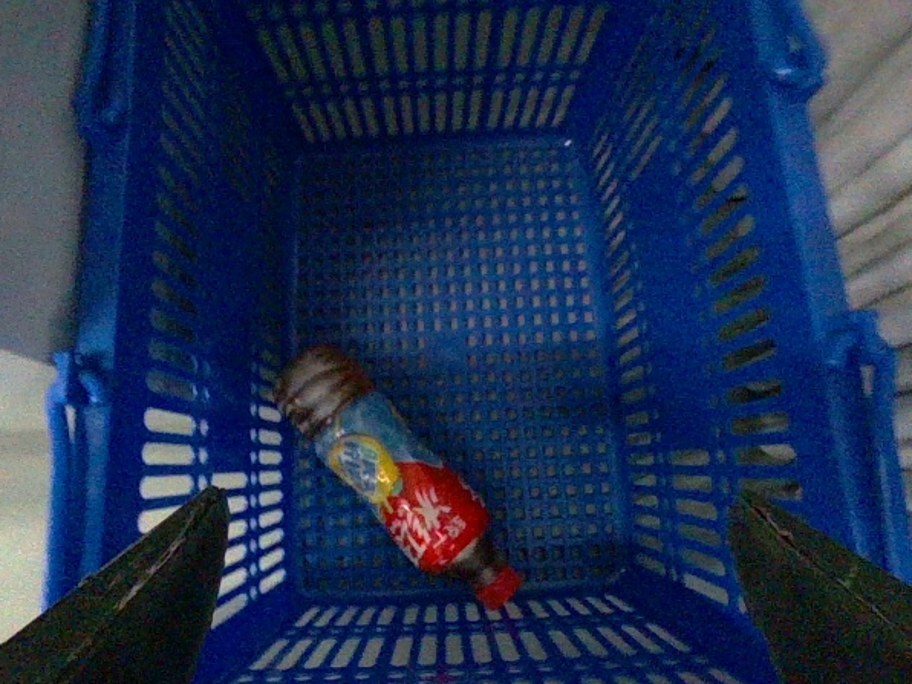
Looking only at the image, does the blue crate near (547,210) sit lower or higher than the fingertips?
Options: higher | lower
higher
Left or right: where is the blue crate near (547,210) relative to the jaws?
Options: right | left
right
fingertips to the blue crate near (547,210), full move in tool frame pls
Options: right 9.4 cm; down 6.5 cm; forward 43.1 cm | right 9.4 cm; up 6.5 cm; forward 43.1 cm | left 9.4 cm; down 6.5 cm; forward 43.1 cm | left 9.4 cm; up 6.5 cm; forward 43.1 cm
right 9.4 cm; down 6.5 cm; forward 43.1 cm
